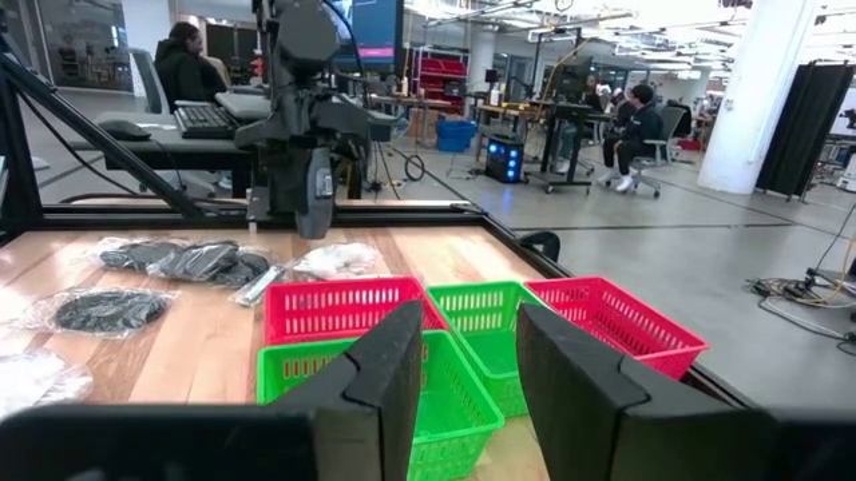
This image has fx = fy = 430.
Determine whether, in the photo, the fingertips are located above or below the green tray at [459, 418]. In the photo, the fingertips are above the green tray at [459, 418].
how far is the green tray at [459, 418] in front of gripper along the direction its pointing Something like 173 mm.
